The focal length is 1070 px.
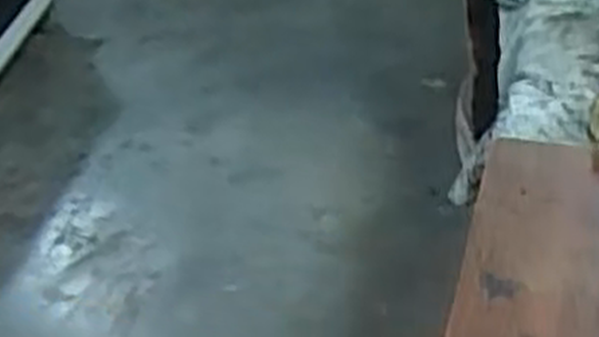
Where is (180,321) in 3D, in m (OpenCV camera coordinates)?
(-0.200, 0.260, 1.862)

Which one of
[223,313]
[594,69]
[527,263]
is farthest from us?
[223,313]

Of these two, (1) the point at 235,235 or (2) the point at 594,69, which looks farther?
(1) the point at 235,235

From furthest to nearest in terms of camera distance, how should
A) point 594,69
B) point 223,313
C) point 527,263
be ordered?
point 223,313 > point 594,69 > point 527,263

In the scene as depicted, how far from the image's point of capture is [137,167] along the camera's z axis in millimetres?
2145

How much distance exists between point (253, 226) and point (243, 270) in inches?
5.11

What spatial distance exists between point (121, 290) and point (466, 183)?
1.211 meters

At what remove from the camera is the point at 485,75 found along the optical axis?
1.048 meters

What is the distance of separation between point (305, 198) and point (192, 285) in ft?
0.885

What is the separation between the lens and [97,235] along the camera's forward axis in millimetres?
1994

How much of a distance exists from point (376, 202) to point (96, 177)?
58.0 cm

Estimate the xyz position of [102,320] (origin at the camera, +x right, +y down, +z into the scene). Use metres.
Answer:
(-0.341, 0.265, 1.930)

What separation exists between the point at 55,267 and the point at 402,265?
0.655m

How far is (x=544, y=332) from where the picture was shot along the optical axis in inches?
24.46

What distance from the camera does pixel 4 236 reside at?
2085mm

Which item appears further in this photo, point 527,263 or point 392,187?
point 392,187

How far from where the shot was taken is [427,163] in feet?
6.450

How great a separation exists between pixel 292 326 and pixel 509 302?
1.180 m

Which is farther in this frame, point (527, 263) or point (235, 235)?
point (235, 235)

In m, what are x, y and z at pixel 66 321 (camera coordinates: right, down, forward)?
(-0.409, 0.270, 1.961)

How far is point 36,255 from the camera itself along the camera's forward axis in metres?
2.028

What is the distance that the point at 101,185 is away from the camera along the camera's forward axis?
84.53 inches

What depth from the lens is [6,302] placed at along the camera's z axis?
79.16 inches
